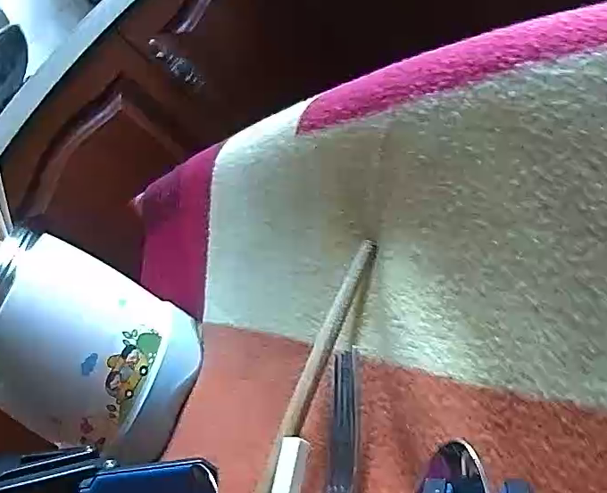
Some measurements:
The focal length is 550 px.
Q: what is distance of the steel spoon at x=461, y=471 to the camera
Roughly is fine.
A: About 5in.
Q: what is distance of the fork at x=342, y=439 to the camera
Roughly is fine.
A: About 6in.
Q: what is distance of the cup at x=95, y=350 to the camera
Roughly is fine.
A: About 10in.
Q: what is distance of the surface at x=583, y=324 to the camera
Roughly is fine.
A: About 4in.
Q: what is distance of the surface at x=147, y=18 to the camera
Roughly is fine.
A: About 36in.
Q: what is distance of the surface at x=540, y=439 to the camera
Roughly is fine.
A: About 4in.
